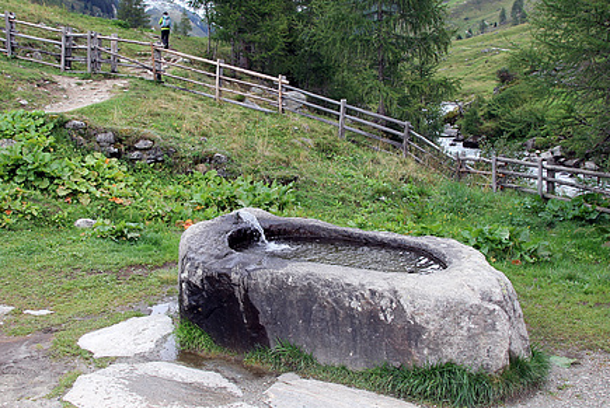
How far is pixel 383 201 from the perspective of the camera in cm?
1096

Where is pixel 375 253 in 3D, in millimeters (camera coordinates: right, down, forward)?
(759, 529, 5537)

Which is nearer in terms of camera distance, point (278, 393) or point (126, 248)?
point (278, 393)

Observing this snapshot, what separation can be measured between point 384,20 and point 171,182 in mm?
9707

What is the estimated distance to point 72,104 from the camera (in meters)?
13.0

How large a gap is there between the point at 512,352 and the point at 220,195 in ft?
19.4

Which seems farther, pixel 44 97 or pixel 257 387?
pixel 44 97

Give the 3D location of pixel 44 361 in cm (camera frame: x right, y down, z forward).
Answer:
(-218, 131, 410)

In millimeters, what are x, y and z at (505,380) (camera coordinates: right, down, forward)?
(1541, 1357, 4031)

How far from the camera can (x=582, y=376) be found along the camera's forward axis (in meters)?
4.39

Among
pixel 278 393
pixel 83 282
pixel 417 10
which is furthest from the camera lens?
pixel 417 10

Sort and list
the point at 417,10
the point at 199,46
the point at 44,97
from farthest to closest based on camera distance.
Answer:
the point at 199,46 → the point at 417,10 → the point at 44,97

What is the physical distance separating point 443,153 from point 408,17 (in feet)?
14.9

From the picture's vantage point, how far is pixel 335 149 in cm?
1418

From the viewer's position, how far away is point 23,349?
4.26 meters

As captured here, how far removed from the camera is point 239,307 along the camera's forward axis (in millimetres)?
4473

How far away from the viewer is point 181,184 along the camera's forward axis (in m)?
10.1

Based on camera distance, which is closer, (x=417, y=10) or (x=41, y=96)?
(x=41, y=96)

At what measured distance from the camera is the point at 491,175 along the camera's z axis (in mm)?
14457

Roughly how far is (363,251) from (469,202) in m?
6.04

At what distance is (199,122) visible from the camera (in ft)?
43.0

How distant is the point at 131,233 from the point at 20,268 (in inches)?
64.9

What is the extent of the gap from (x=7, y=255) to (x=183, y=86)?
12.4m
